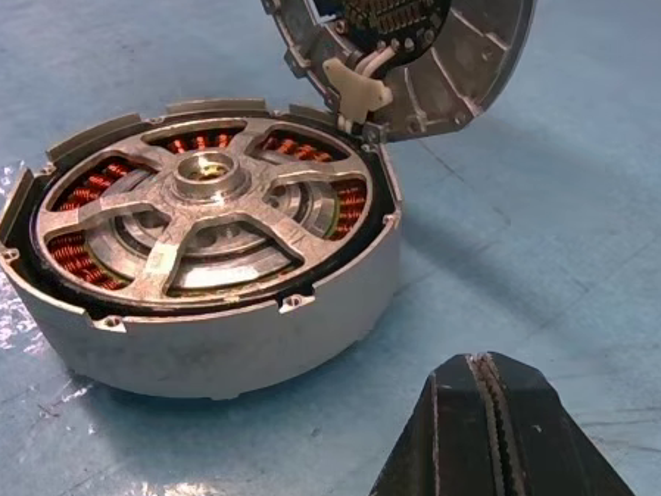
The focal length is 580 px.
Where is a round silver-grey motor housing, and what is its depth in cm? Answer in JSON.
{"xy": [202, 250], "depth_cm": 13.7}
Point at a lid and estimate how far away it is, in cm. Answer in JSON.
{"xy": [408, 40], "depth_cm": 14.7}
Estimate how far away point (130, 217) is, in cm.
14.7
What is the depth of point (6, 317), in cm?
16.1
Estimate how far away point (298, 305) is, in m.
0.12
